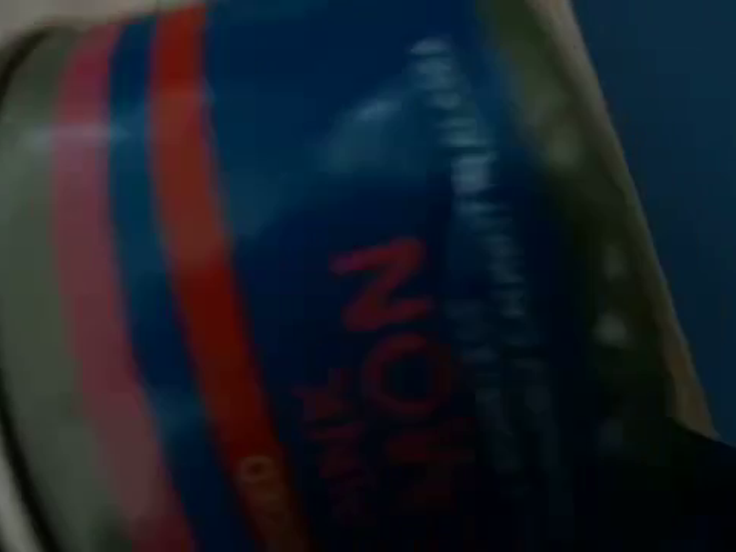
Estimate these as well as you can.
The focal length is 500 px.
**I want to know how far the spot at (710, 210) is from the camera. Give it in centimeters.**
Depth: 10.6 centimeters.

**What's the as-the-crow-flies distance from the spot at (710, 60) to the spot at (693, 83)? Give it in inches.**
My estimate is 0.2 inches.

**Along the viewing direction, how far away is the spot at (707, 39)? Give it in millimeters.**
It's roughly 101 millimeters from the lens.

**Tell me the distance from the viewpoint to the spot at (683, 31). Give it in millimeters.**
The camera is 103 millimeters from the spot at (683, 31).

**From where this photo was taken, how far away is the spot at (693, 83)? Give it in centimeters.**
About 10.3 centimeters from the camera.

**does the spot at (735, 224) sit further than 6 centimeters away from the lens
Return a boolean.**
true

